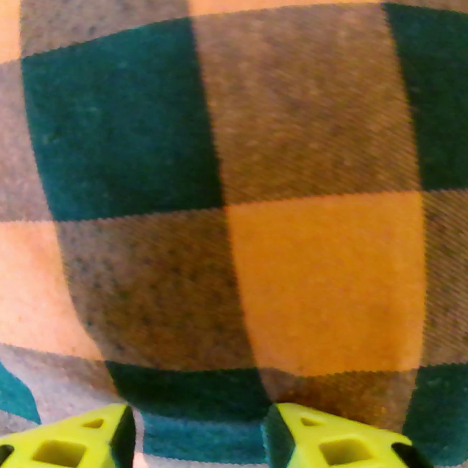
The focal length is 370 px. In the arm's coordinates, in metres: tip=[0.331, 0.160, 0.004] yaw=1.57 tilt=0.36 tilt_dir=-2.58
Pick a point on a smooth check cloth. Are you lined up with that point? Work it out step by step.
Smooth check cloth: at (202, 175)
Spot straight below the gripper: (195, 402)
Error right in the picture ≈ 0.002 m
Error up in the picture ≈ 0.059 m
Picture right, in the arm's axes = (cos(yaw), sin(yaw)) = (cos(1.57), sin(1.57)) = (0.001, 1.000)
Picture up, in the arm's axes = (-sin(yaw), cos(yaw)) = (-1.000, 0.001)
Move = error right · picture right + error up · picture up = 0.002 · (0.001, 1.000) + 0.059 · (-1.000, 0.001) = (-0.059, 0.002) m
Target = tip + move = (0.331, 0.160) + (-0.059, 0.002) = (0.272, 0.162) m
Length of the move = √((-0.059)² + 0.002²) = 0.059 m
Lined up (within 0.02 m)? 0.059 ≥ 0.02, so no
